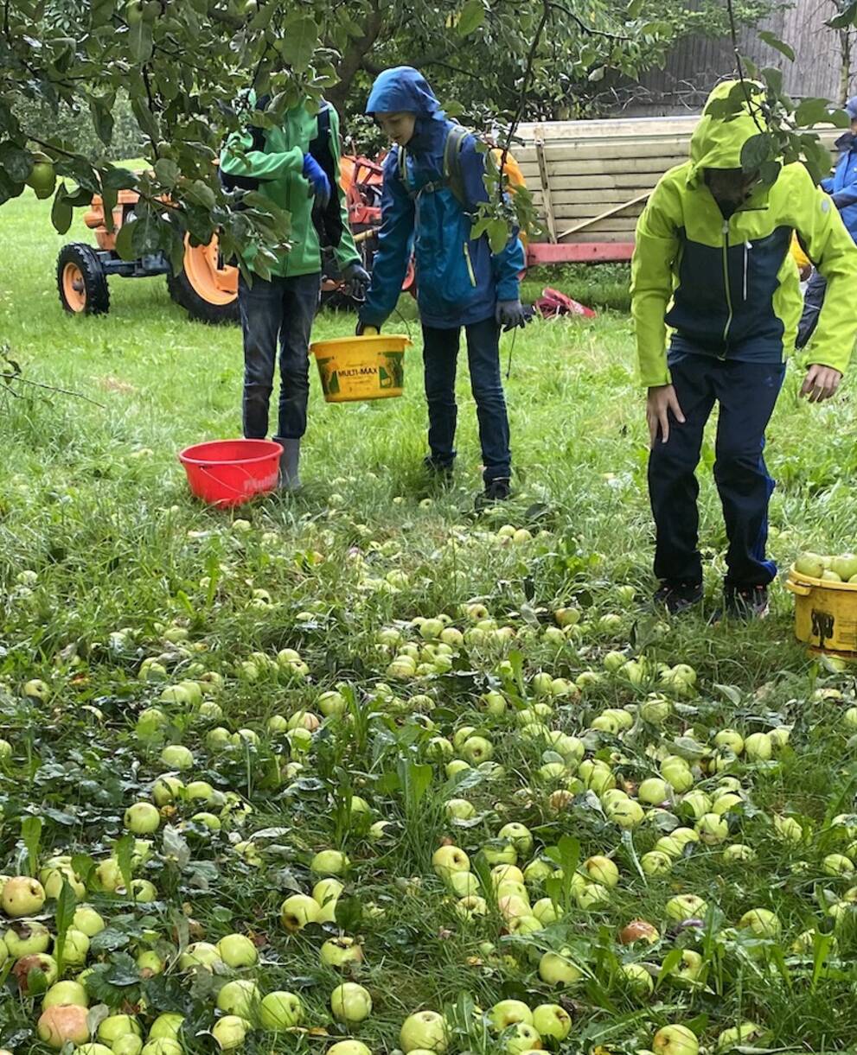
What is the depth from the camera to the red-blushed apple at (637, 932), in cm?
230.9
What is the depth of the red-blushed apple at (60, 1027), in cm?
203.9
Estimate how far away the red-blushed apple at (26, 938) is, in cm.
225.2
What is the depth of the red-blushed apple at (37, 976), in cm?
218.2
